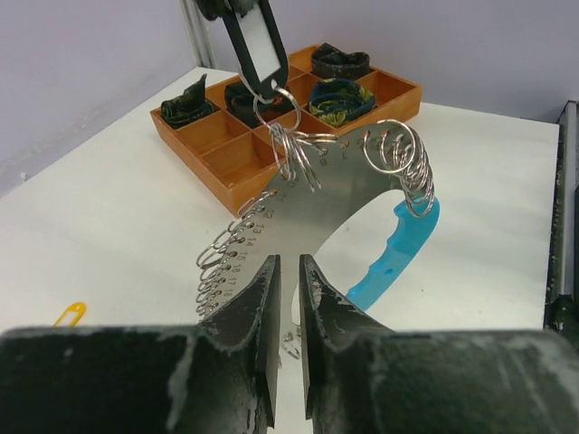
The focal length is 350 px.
Q1. Find the distance between the spot at <53, 204> and the camera. Use mm.
A1. 502 millimeters

Q2. Find the distance between the spot at <212, 14> and the camera. Use mm.
A2. 99 millimeters

Q3. Find the distance between the spot at <536, 28> and the camera. Use mm.
A3. 510 millimeters

Q4. Find the distance between the spot at <95, 321> and the camera. Use mm.
A4. 362 millimeters

Q5. Find the distance between the spot at <207, 353> and the camera. Use mm.
A5. 38 millimeters

